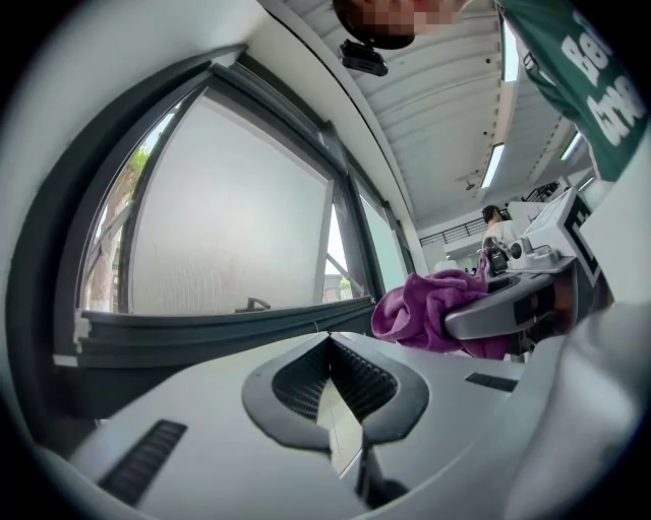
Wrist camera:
how far the spot at pixel (404, 131) from the spot at pixel (404, 254)
Report lengths in mm. Roughly is fine. Tell me briefly.
Looks like 1732 mm.
how much behind the spot at pixel (227, 318) is the spot at pixel (404, 254)
Report lengths in mm. Roughly is fine. Answer in a sentence.
The gap is 2085 mm.
The spot at pixel (245, 341) nearer to the lens than the spot at pixel (292, 121)? (yes/no)
yes
How far away from the viewer does the spot at pixel (232, 236) sit (mm)? Roughly is fine. Tell me briefly.
457 mm or so.
Judging by depth only, is the spot at pixel (327, 318) nearer to the viewer than the spot at pixel (404, 131)? (yes/no)
yes
Checking: how far is the spot at pixel (327, 318) from the spot at pixel (227, 318) (mm)? Roughly is fine. Answer in a sentence.
My estimate is 230 mm.
